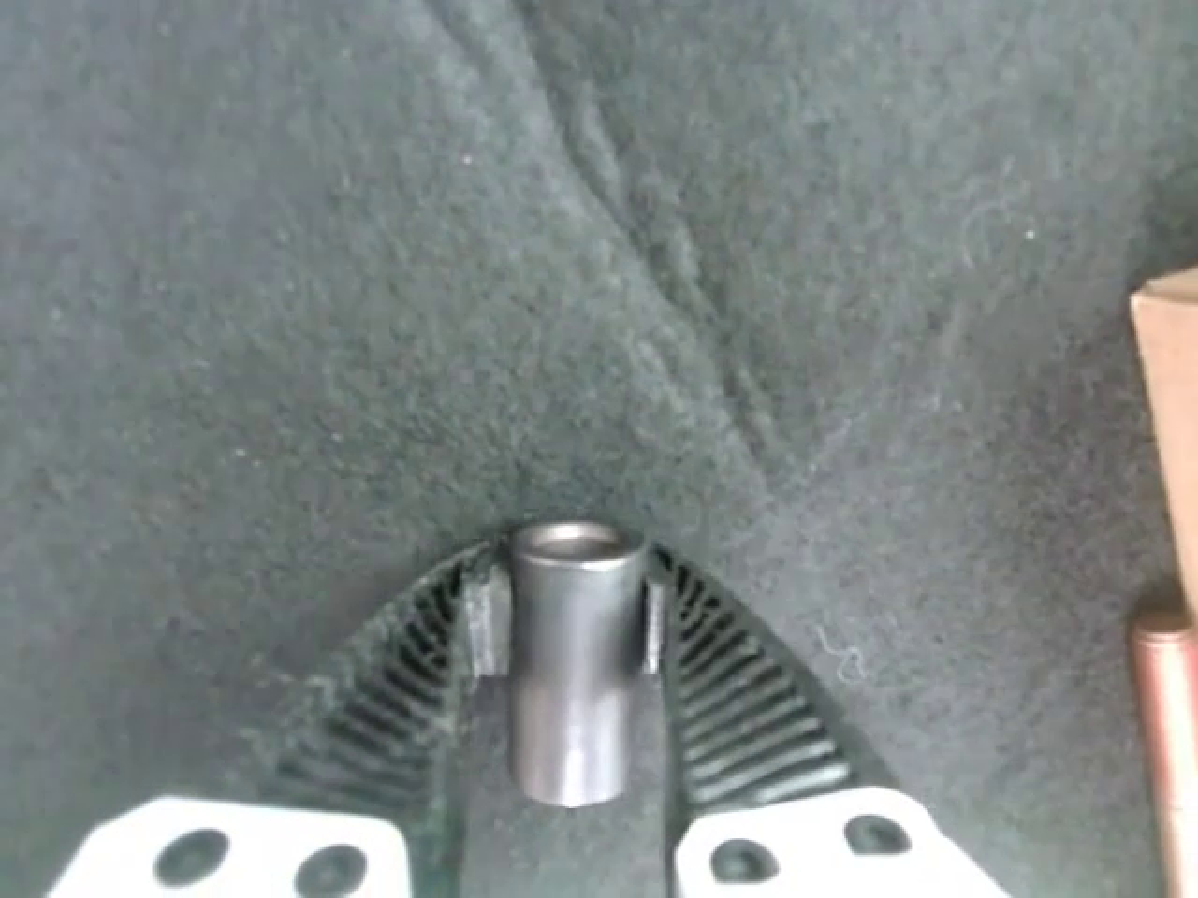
Let me know the depth of the loose copper bolt. In cm, please. Just the number. Answer: 15.9
Set the gripper width for the dark metal sleeve: how wide is it, in cm? Just the number. Answer: 2.0
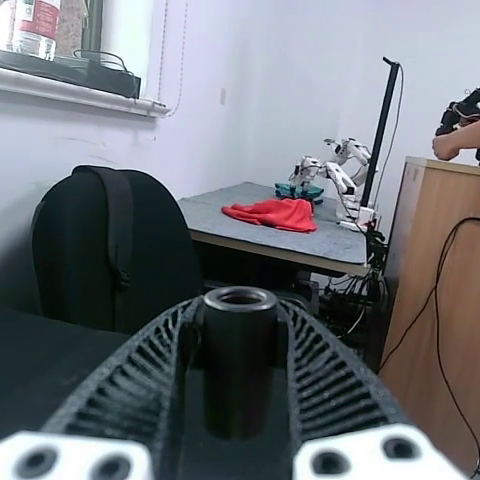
Let me know the depth of the black sleeve. In cm, please. Just the number. Answer: 12.1
Set the gripper width for the black sleeve: how wide is it, in cm? Just the number. Answer: 2.1
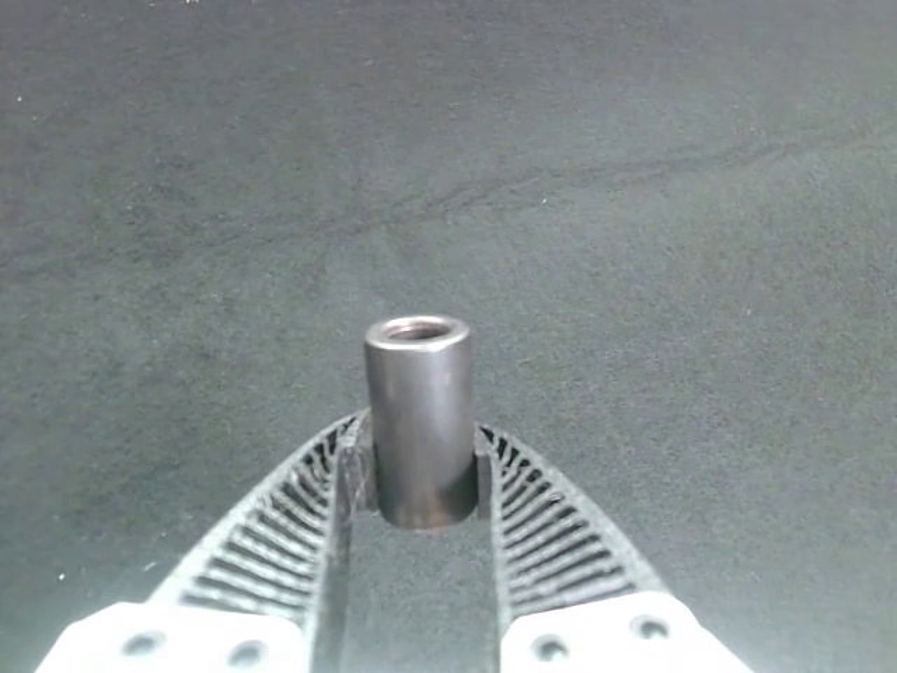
Let me know the depth of the grey steel sleeve. In cm, please. Just the number. Answer: 11.0
Set the gripper width for the grey steel sleeve: how wide is it, in cm? Just the number. Answer: 1.9
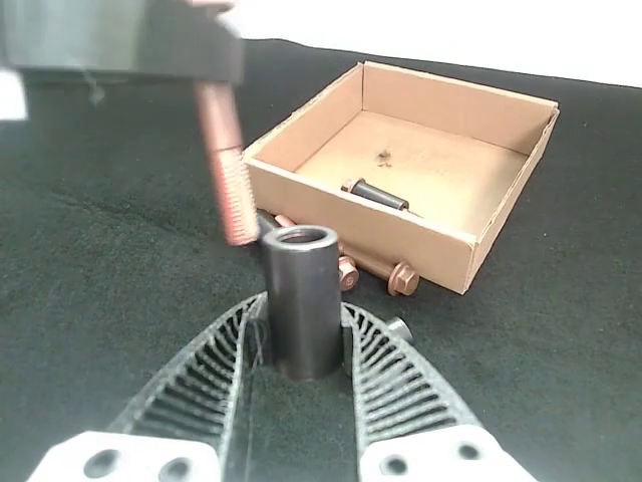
Let me know the depth of the black sleeve. In cm, please. Just the number. Answer: 11.0
